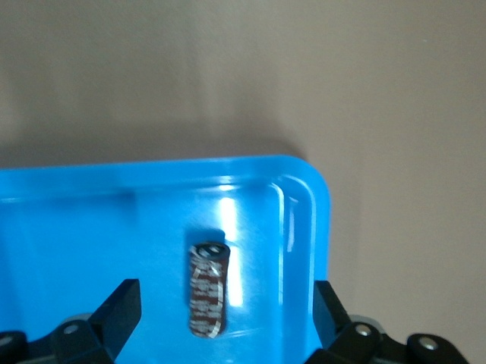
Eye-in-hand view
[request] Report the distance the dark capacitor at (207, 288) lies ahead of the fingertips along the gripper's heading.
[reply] 3.0 centimeters.
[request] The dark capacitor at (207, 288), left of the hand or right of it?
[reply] Left.
